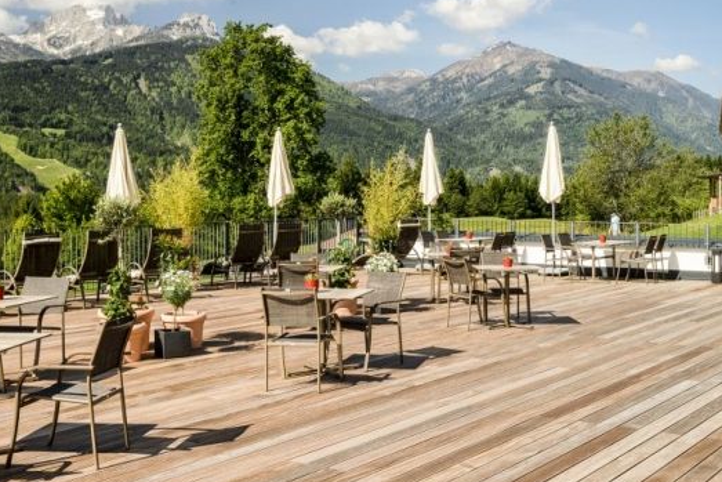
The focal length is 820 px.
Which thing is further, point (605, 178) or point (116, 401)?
point (605, 178)

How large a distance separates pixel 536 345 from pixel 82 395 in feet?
16.7

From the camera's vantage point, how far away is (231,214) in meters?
32.7

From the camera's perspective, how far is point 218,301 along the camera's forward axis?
11.9 metres

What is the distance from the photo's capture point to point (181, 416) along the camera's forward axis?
18.2 feet

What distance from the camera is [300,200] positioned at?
31.4 m

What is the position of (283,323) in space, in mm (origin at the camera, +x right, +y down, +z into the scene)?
(-603, 645, 6392)

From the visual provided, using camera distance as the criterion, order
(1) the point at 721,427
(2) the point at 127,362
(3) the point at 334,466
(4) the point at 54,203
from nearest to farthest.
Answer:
(3) the point at 334,466, (1) the point at 721,427, (2) the point at 127,362, (4) the point at 54,203

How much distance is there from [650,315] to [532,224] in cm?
1598

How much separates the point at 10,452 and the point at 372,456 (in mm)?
1948

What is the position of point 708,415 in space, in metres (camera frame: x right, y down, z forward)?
(2.36, 1.18, 5.55)

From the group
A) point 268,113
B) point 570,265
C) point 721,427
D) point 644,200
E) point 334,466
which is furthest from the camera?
point 644,200

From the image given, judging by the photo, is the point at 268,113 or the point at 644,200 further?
the point at 644,200

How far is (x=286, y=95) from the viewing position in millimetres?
32347

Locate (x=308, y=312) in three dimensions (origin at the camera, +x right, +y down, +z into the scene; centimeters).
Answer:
(-41, 56, 640)

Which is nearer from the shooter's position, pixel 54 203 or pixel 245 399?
pixel 245 399

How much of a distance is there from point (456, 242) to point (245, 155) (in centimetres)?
2071

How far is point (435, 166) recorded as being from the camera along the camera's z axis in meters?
15.3

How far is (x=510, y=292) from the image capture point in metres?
8.92

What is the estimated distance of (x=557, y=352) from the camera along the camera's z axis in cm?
791

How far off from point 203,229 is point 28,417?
10729mm

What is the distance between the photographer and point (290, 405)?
19.1 ft

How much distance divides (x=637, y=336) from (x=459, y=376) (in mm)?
2997
